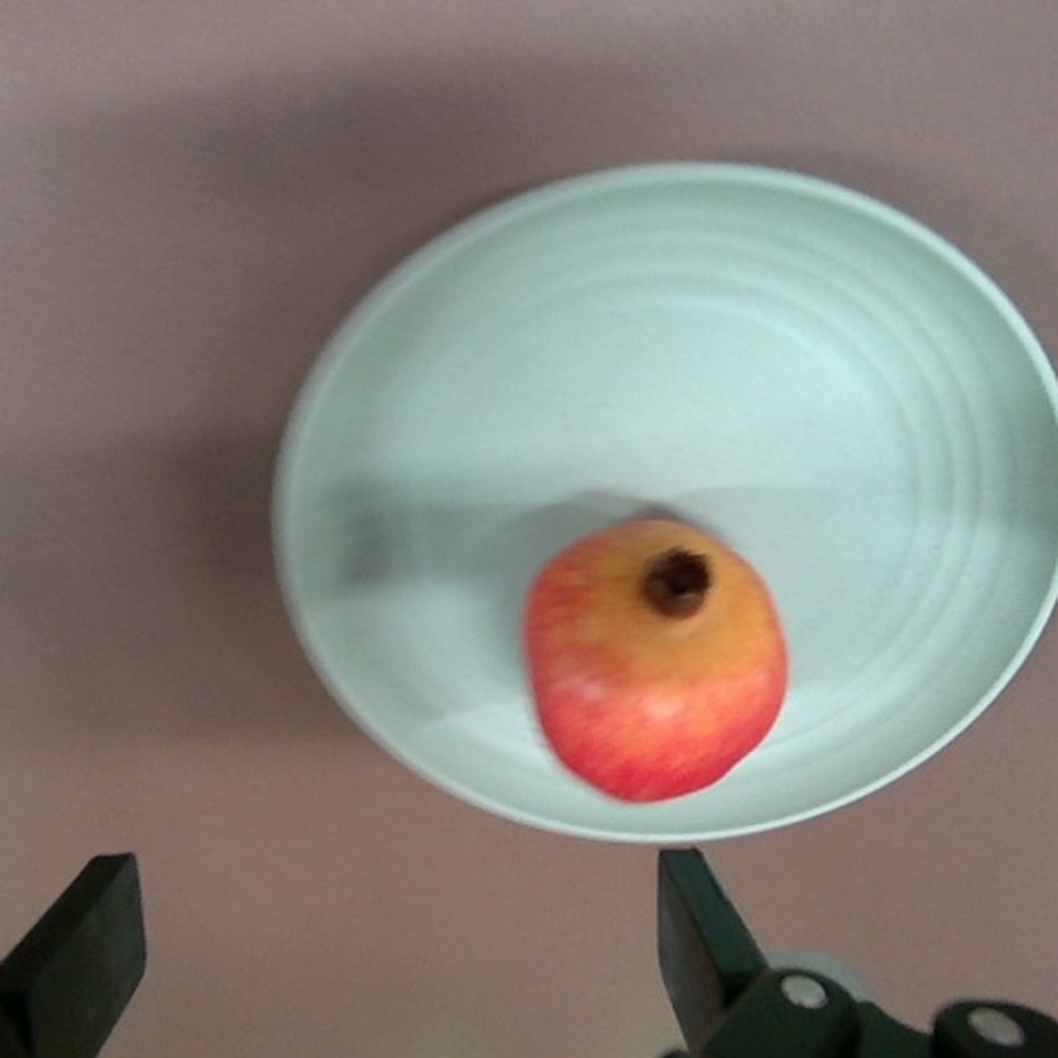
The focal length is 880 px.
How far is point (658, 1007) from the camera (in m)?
0.40
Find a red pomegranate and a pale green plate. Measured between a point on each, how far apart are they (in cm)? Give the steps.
Red pomegranate: pixel (655, 660), depth: about 22.9 cm
Pale green plate: pixel (680, 343), depth: about 24.1 cm
Difference in the image plane: about 8.6 cm
Depth difference = 24.1 - 22.9 = 1.2 cm
Distance = sqrt(difference in the image plane^2 + depth difference^2) = sqrt(8.6^2 + 1.2^2) = 8.7 cm
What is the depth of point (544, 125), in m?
0.22
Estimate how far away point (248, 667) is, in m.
0.32
